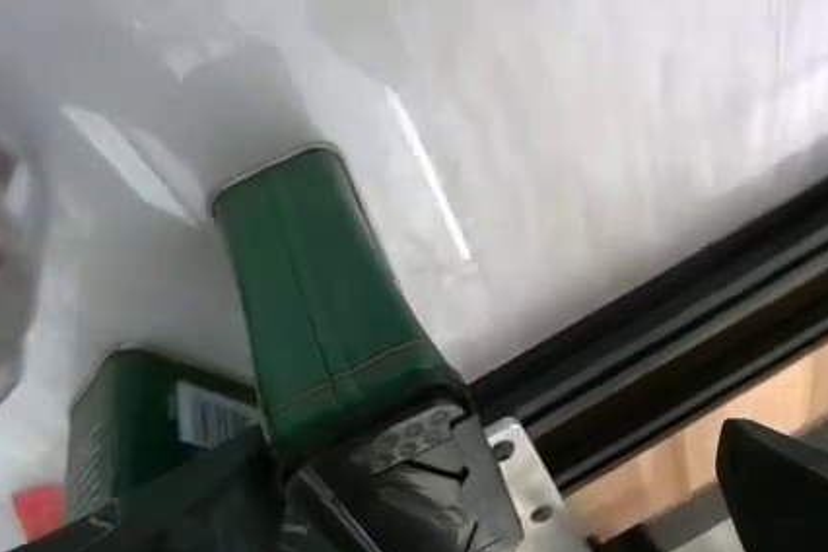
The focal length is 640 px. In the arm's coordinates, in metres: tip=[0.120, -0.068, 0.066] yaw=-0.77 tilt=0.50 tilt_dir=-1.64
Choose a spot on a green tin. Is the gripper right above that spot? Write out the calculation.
Green tin: at (327, 310)
Spot straight below the gripper: (399, 226)
Offset right in the image ≈ -0.027 m
Offset up in the image ≈ 0.022 m, after correcting for the viewing angle (in raw pixels, the point is below the landing spot)
Image right, in the arm's axes = (cos(yaw), sin(yaw)) = (cos(-0.77), sin(-0.77)) = (0.718, -0.696)
Image up, in the arm's axes = (-sin(yaw), cos(yaw)) = (0.696, 0.718)
Move = offset right × image right + offset up × image up = -0.027 × (0.718, -0.696) + 0.022 × (0.696, 0.718) = (-0.004, 0.035) m
New position = tip + move = (0.120, -0.068) + (-0.004, 0.035) = (0.116, -0.033) m
Length of the move = √((-0.004)² + 0.035²) = 0.035 m
Lined up (within 0.02 m)? 0.035 ≥ 0.02, so no
